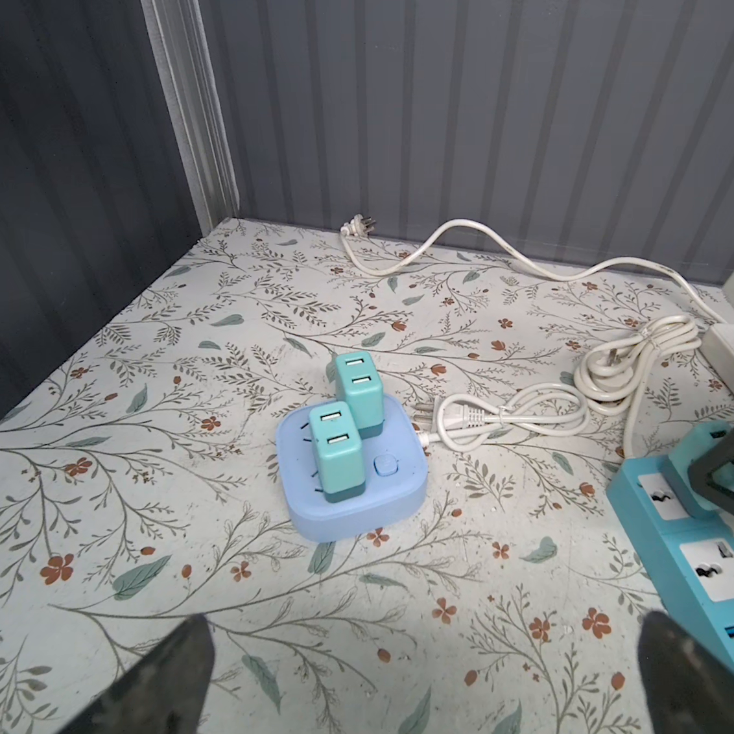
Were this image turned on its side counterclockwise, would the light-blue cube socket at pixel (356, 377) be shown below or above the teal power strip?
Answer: Below
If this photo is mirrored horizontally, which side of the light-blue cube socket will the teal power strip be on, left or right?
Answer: Left
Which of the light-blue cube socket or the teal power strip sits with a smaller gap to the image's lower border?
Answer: The teal power strip
